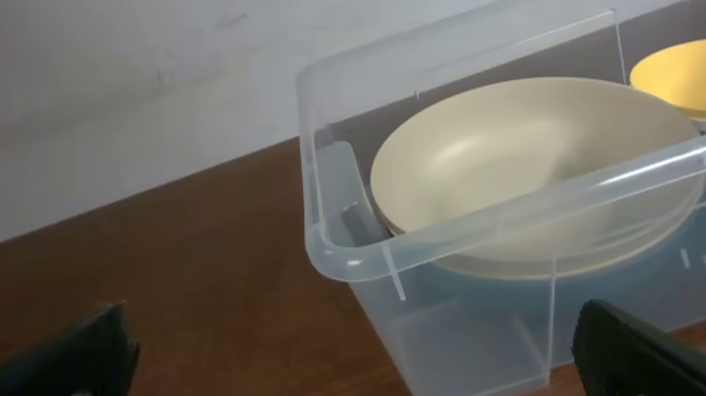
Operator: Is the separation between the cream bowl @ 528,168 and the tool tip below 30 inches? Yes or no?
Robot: Yes.
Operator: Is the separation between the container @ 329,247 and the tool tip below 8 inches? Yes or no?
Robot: Yes.
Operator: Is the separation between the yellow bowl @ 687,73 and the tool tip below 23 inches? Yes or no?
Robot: Yes.
